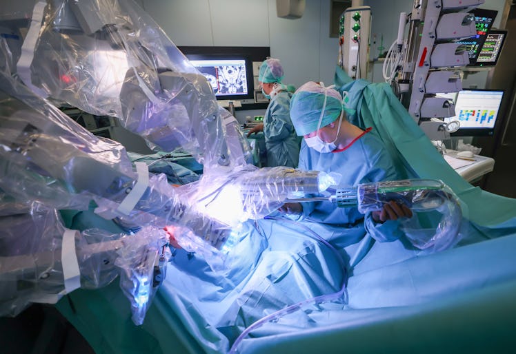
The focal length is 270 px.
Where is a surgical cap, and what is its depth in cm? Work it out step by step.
Location: (314, 107)
Edge pixels: (292, 123), (336, 91)
Span in pixels = √((336 − 292)² + (123 − 91)²) = 54 px
Actual span ≈ 18.6 cm
Depth = focal length × actual span ÷ span in pixels = 270 × 18.6 ÷ 54 = 93.0 cm
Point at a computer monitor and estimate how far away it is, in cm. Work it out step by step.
Location: (477, 111)
Edge pixels: (453, 136), (497, 89)
Span in pixels = √((497 − 453)² + (136 − 89)²) = 64 px
Actual span ≈ 36.0 cm
Depth = focal length × actual span ÷ span in pixels = 270 × 36.0 ÷ 64 = 151.9 cm
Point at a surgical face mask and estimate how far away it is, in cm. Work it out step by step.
Location: (317, 140)
Edge pixels: (319, 151), (332, 86)
Span in pixels = √((332 − 319)² + (151 − 86)²) = 66 px
Actual span ≈ 23.8 cm
Depth = focal length × actual span ÷ span in pixels = 270 × 23.8 ÷ 66 = 97.4 cm
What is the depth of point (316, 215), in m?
1.02
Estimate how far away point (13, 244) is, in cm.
56.9
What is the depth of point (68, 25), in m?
0.59
